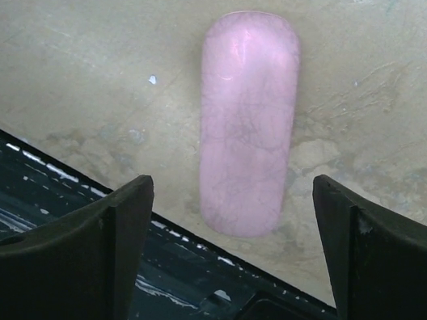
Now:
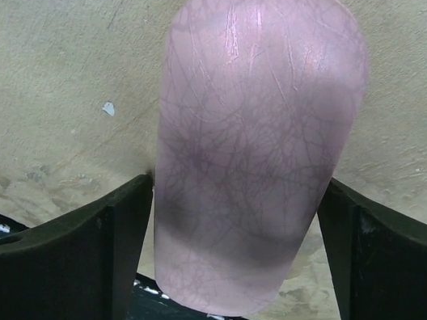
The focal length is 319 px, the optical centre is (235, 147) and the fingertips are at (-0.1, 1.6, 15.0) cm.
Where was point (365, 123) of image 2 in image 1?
[304, 78]
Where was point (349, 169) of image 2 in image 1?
[301, 112]
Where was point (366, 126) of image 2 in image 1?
[305, 80]
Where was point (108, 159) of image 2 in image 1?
[150, 116]
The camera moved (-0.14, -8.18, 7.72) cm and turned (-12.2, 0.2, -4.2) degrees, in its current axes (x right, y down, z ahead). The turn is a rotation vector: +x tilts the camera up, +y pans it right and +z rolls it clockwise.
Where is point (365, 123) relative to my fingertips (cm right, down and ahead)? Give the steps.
Same point in image 1: (304, 78)
Lens distortion: small
Corrected for the turn = (304, 78) rotated by (12.2, -0.2, 4.2) degrees = (316, 8)
Shift in y = 8 − 123 = -115 px
Pixels from centre = 8 − 147 = -139 px
Depth = (focal length × move down − pixels from centre × move ahead) ÷ shift = (319 × (-8.18) − (-139) × 7.72) ÷ (-115) = (-2609.42 − (-1073.08)) ÷ (-115) = -1536.34 ÷ (-115) = 13.4 cm
Right of the camera = (x − centre x) × depth ÷ focal length = (365 − 235) × 13.4 ÷ 319 = 5.5 cm
Down from the camera = (y − centre y) × depth ÷ focal length = (123 − 147) × 13.4 ÷ 319 = -1.0 cm
From the fingertips = (right, down, depth) − fingertips = (5.5, -1.0, 13.4) − (-0.1, 1.6, 15.0) = (5.6, -2.6, -1.6) cm
Is that point where the fingertips would close? no
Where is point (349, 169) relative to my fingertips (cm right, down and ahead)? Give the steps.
Same point in image 1: (301, 112)
Lens distortion: small
Corrected for the turn = (301, 112) rotated by (12.2, -0.2, 4.2) degrees = (308, 46)
Shift in y = 46 − 169 = -123 px
Pixels from centre = 46 − 147 = -101 px
Depth = (focal length × move down − pixels from centre × move ahead) ÷ shift = (319 × (-8.18) − (-101) × 7.72) ÷ (-123) = (-2609.42 − (-779.72)) ÷ (-123) = -1829.7 ÷ (-123) = 14.9 cm
Right of the camera = (x − centre x) × depth ÷ focal length = (349 − 235) × 14.9 ÷ 319 = 5.3 cm
Down from the camera = (y − centre y) × depth ÷ focal length = (169 − 147) × 14.9 ÷ 319 = 1.0 cm
From the fingertips = (right, down, depth) − fingertips = (5.3, 1.0, 14.9) − (-0.1, 1.6, 15.0) = (5.4, -0.6, -0.1) cm
Is that point where the fingertips would close? no
